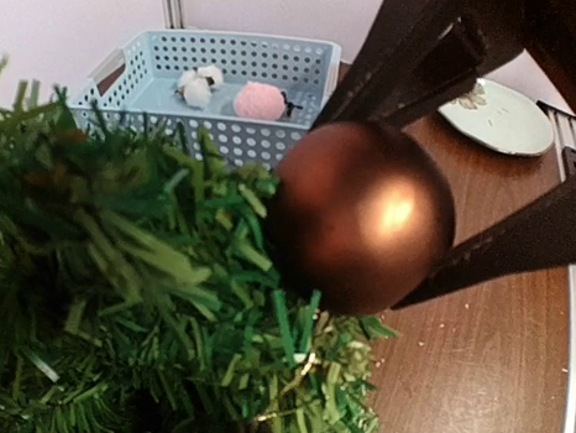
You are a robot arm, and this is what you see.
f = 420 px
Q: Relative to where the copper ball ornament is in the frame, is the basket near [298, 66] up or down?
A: Up
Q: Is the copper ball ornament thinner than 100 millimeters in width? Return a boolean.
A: True
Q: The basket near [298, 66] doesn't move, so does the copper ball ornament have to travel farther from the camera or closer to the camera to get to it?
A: Farther
